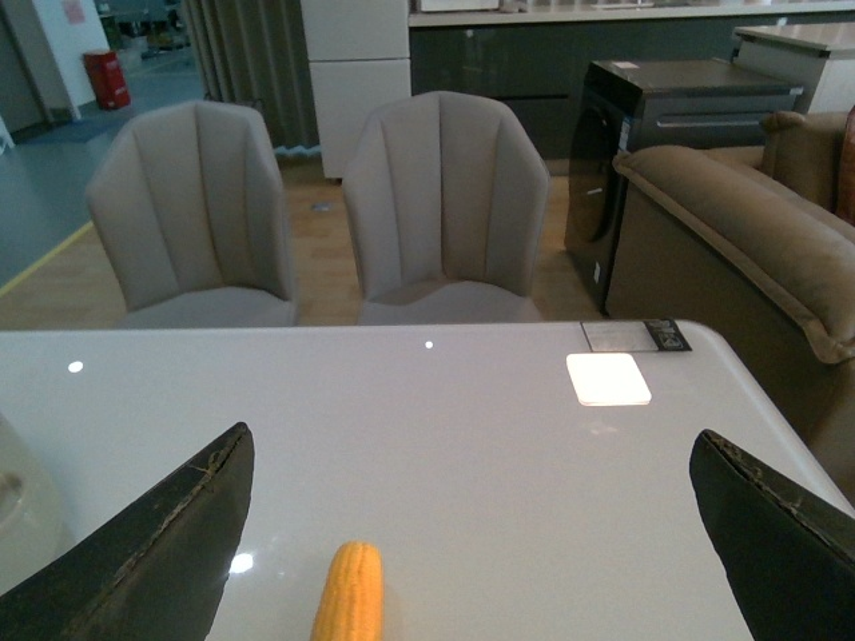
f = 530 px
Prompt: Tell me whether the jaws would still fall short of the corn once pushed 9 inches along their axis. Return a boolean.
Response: false

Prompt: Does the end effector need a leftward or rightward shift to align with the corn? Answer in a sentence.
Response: I'd say left.

